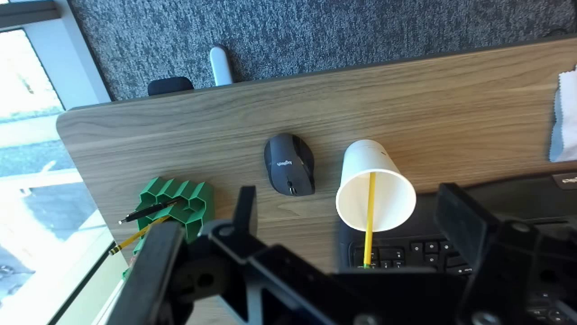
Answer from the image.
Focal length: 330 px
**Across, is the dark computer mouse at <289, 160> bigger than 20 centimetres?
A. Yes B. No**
B

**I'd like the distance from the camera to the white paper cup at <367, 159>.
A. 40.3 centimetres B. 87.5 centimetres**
A

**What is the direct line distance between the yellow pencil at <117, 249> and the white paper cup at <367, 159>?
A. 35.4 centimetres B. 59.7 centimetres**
A

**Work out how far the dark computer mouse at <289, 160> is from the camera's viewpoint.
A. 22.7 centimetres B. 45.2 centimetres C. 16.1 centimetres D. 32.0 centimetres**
B

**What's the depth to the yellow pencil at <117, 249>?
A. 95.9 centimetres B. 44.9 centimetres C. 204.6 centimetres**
B

